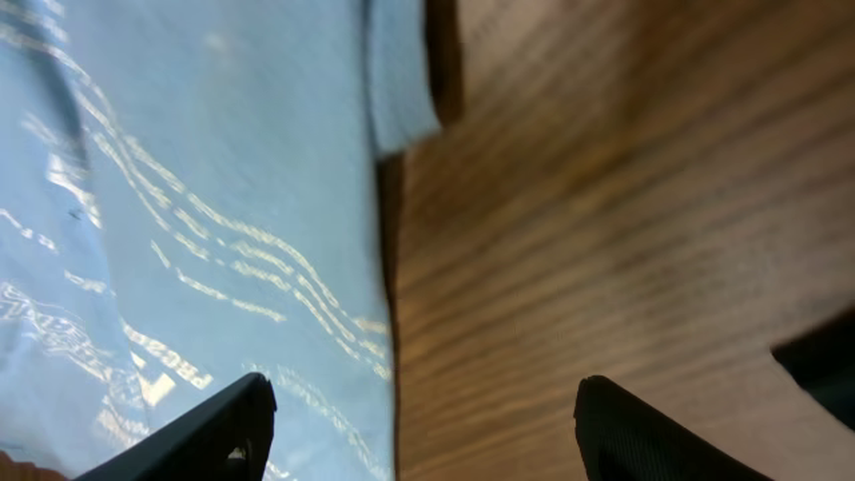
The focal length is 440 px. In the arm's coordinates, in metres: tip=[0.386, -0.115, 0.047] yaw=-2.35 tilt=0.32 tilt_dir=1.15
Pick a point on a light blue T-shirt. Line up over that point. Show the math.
Light blue T-shirt: pixel (206, 114)
Going straight down, the gripper lands at: (475, 262)
Gap right in the picture ≈ -0.096 m
Gap up in the picture ≈ 0.040 m
Picture right, in the arm's axes = (cos(yaw), sin(yaw)) = (cos(-2.35), sin(-2.35)) = (-0.703, -0.711)
Picture up, in the arm's axes = (-sin(yaw), cos(yaw)) = (0.711, -0.703)
Move = gap right * picture right + gap up * picture up = -0.096 * (-0.703, -0.711) + 0.040 * (0.711, -0.703) = (0.096, 0.040) m
Goal = tip + move = (0.386, -0.115) + (0.096, 0.040) = (0.482, -0.075) m
Length of the move = sqrt(0.096^2 + 0.040^2) = 0.104 m
Already lined up (within 0.02 m)? 0.104 >= 0.02, so no
